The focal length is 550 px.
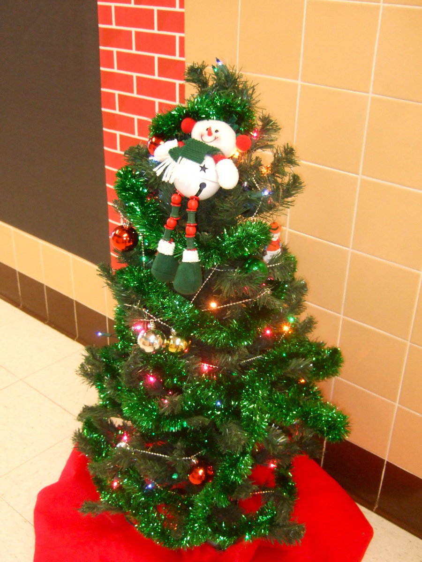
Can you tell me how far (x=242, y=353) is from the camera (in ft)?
4.18

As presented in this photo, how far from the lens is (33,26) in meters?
2.09

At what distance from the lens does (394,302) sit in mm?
1519

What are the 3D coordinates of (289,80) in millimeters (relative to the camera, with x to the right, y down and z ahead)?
(214, -547, 1511)

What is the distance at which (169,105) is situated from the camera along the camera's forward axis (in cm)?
181

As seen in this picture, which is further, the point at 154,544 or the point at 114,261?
the point at 114,261

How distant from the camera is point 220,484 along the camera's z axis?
4.29 ft

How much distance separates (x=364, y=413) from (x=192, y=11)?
51.6 inches

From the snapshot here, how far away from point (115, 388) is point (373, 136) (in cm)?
91

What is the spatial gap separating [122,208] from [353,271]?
695 mm

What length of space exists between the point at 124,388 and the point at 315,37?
3.31 feet

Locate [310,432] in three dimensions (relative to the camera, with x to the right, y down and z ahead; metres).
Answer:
(0.25, 0.39, 1.42)

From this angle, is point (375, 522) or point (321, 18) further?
point (375, 522)

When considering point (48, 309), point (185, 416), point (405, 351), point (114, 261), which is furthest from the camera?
point (48, 309)

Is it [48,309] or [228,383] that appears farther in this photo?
[48,309]

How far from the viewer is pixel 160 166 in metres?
1.17

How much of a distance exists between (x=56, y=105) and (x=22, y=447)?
1281 millimetres

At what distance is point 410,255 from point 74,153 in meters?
1.36

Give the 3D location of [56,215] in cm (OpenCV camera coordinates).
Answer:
(-66, -28, 237)

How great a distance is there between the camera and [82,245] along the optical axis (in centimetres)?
233

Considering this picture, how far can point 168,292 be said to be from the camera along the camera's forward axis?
127 cm

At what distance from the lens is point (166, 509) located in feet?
4.57

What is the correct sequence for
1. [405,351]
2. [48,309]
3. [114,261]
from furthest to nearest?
[48,309]
[114,261]
[405,351]
